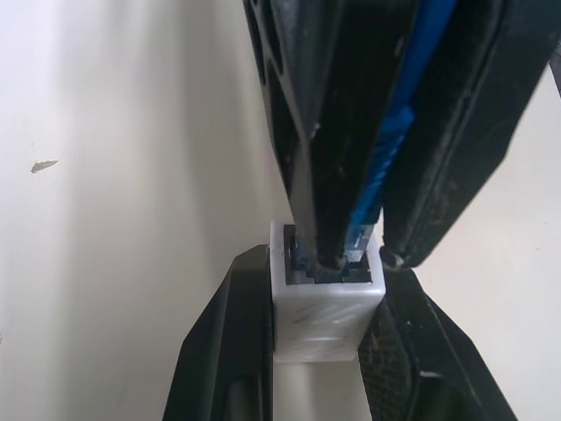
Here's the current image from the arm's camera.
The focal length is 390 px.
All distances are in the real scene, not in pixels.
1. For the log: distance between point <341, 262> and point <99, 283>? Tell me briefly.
Between point <341, 262> and point <99, 283>, the distance is 2.6 inches.
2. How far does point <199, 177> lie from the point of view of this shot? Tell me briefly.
The depth of point <199, 177> is 4.3 inches.
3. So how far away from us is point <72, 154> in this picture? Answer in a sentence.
The estimated depth of point <72, 154> from the camera is 4.3 inches.
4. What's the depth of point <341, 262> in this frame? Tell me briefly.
The camera is separated from point <341, 262> by 2.4 inches.
